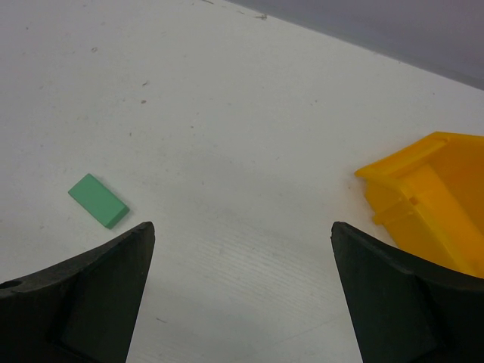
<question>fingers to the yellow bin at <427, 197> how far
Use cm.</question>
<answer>~29.4 cm.</answer>
